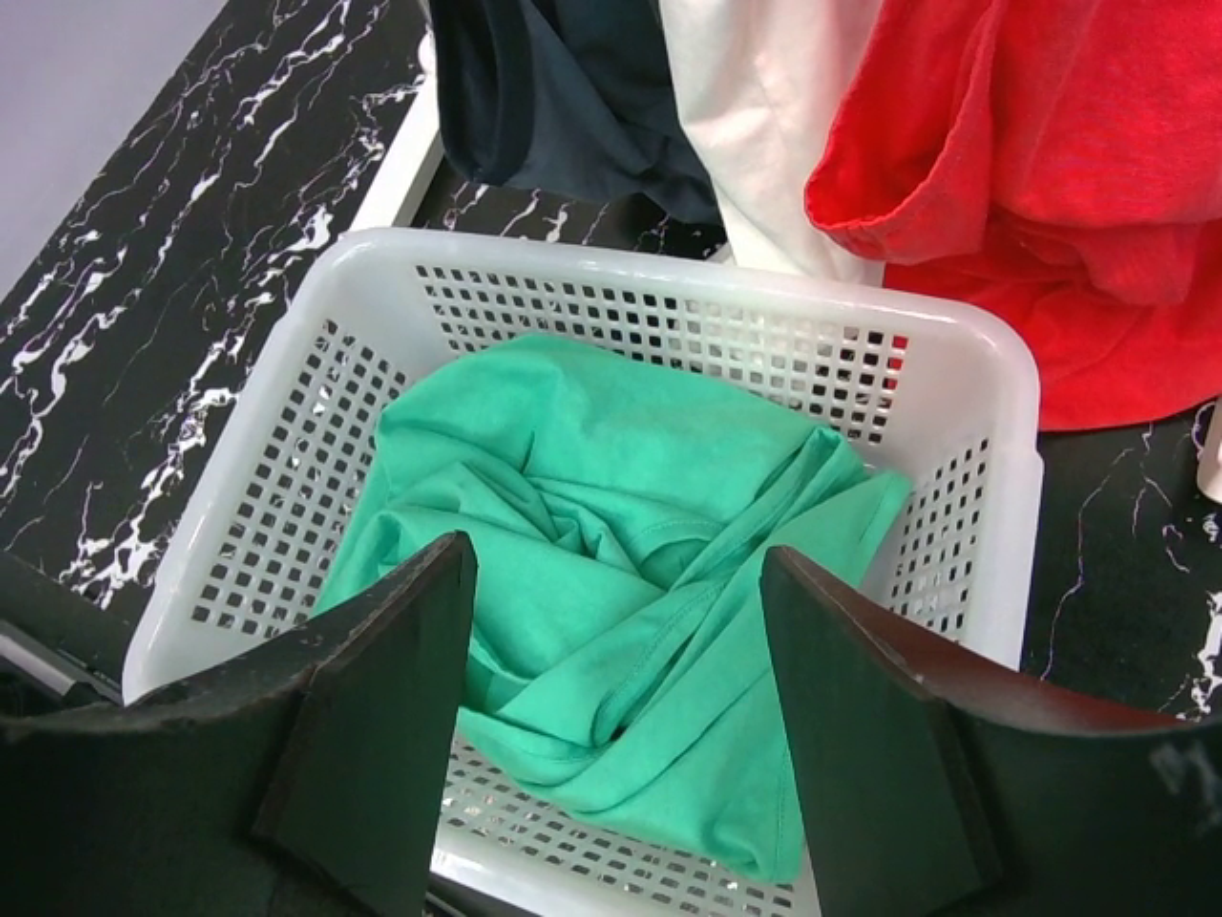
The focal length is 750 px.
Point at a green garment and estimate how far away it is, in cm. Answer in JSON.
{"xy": [621, 491], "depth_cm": 34.1}
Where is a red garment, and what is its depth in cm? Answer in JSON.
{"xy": [1024, 153], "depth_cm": 23.8}
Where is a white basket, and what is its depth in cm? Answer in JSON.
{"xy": [923, 381], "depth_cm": 33.3}
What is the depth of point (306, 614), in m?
0.39
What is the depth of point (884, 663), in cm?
8.5
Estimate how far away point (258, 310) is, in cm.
52.5
